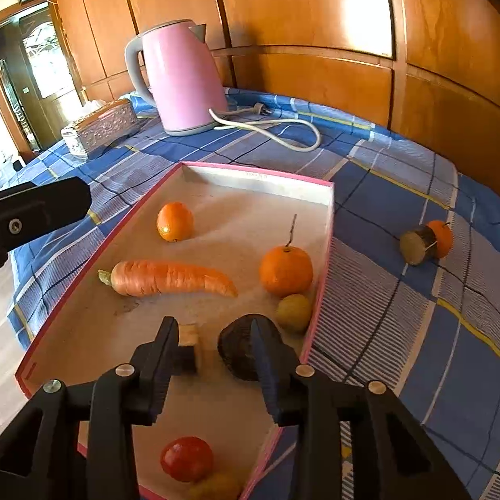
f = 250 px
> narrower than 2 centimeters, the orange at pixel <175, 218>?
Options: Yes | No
No
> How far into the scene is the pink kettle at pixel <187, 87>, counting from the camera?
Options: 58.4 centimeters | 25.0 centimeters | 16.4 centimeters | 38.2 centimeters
38.2 centimeters
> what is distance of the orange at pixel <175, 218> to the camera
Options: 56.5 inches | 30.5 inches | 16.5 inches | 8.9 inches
8.9 inches
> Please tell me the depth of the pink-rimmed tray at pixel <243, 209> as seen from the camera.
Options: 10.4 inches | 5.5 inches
10.4 inches
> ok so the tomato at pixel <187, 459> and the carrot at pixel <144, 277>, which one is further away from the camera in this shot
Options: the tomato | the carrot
the carrot
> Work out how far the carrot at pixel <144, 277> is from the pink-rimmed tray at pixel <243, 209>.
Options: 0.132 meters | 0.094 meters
0.132 meters
